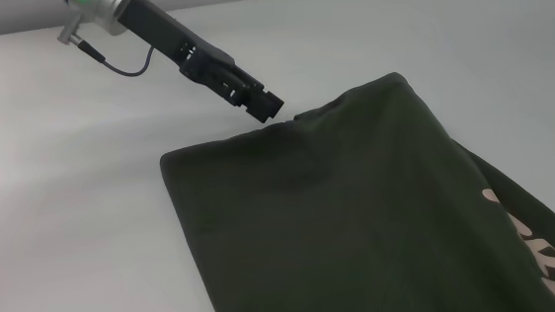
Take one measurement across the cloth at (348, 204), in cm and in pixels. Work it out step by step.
Actual size ≈ 29.3 cm
Edges: (174, 204), (541, 204)
Size in the image = 541 - 174 = 367 px
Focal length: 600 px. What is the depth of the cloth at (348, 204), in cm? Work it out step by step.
Distance = focal length * actual size / size in the image = 600 * 29.3 / 367 = 47.9 cm
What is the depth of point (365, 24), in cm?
80.5
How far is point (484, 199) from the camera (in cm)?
48.4
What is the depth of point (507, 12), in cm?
82.6
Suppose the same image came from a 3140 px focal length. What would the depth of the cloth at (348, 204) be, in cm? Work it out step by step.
Distance = focal length * actual size / size in the image = 3140 * 29.3 / 367 = 250.7 cm
